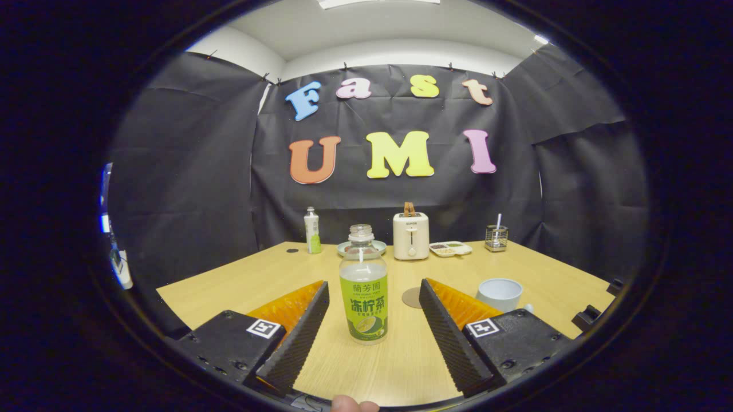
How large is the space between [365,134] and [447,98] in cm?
61.1

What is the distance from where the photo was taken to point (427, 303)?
0.116m

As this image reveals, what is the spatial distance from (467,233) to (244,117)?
62.63 inches

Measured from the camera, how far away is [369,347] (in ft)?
0.663

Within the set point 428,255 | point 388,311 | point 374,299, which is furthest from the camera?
point 428,255

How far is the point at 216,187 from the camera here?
713 millimetres

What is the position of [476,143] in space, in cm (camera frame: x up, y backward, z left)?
(42.7, -85.1, -58.9)

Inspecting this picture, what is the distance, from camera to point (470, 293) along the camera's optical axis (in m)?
0.330

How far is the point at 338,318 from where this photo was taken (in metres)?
0.285

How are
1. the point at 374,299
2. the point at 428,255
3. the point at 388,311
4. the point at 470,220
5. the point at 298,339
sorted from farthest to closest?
the point at 470,220 > the point at 428,255 > the point at 388,311 > the point at 374,299 > the point at 298,339

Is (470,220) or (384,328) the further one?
(470,220)

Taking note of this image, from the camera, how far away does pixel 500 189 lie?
0.835 m

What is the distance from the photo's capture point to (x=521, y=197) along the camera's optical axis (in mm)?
809

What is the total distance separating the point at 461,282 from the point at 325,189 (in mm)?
812

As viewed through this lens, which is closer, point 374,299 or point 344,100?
point 374,299

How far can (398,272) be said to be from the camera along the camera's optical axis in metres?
0.514

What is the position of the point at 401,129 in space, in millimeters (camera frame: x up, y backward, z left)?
(516, -922, -165)

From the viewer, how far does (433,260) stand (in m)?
0.584

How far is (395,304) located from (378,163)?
0.783 metres

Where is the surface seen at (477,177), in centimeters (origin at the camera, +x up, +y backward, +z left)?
(20.2, -85.4, -56.1)

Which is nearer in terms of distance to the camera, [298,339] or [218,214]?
[298,339]

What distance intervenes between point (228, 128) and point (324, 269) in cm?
108.0

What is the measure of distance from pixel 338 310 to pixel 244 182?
3.291 ft
